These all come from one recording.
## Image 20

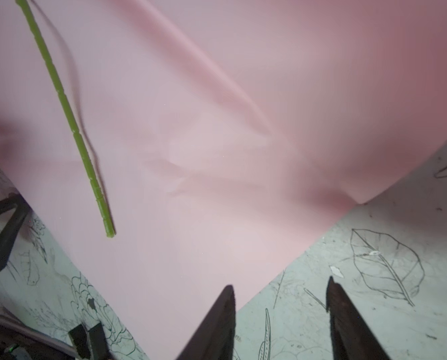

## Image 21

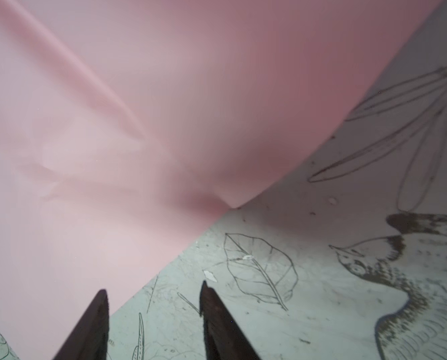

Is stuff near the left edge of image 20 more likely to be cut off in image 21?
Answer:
Yes
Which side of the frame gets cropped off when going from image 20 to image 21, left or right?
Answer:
Left
